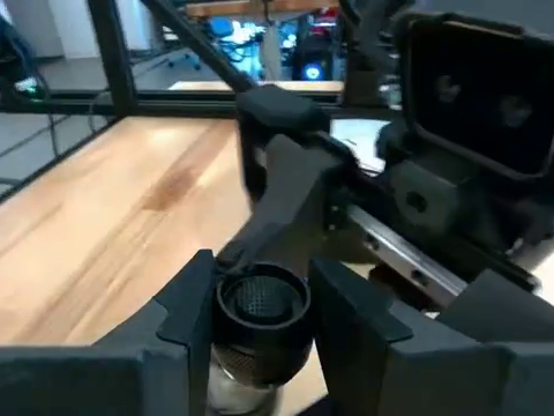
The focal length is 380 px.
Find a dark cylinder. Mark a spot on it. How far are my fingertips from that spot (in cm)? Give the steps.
Where the fingertips would meet: at (271, 272), depth ≈ 10.9 cm
Dark cylinder: at (263, 322), depth ≈ 8.9 cm
Ahead = object depth - fingertip depth = 8.9 - 10.9 = -2.0 cm
Right of the fingertips ≈ -0.4 cm
Down from the fingertips ≈ 0.9 cm
Total distance = √(ahead² + right² + down²) = √((-2.0)² + (-0.4)² + 0.9²) = 2.2 cm
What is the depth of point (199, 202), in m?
0.370
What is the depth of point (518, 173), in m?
0.106
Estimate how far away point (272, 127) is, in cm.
15.3
